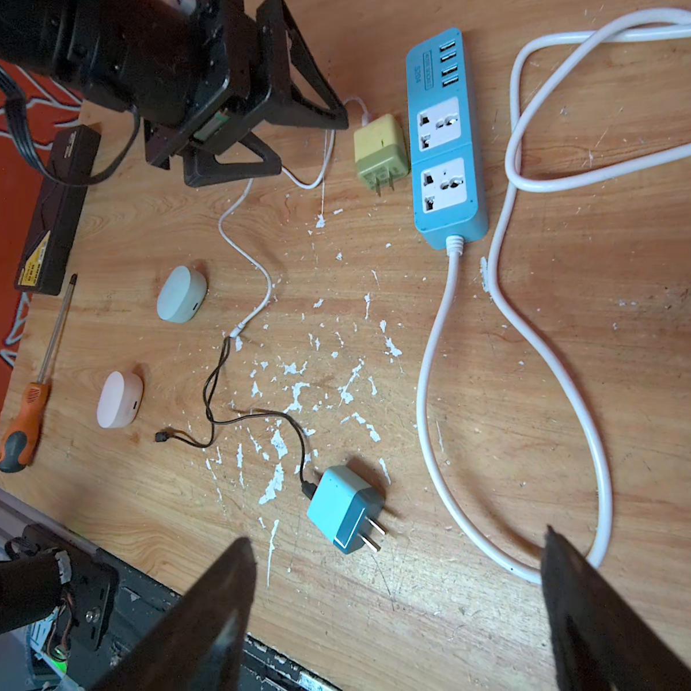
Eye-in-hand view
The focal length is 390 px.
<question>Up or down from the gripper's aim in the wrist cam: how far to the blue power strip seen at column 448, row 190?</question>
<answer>Up: 5.1 centimeters.</answer>
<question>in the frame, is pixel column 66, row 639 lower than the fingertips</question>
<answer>Yes.</answer>
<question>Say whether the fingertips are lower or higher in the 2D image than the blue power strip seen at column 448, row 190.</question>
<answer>Lower.</answer>
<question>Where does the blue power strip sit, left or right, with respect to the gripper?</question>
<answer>Right.</answer>
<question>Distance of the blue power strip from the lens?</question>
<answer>Around 28.4 centimeters.</answer>
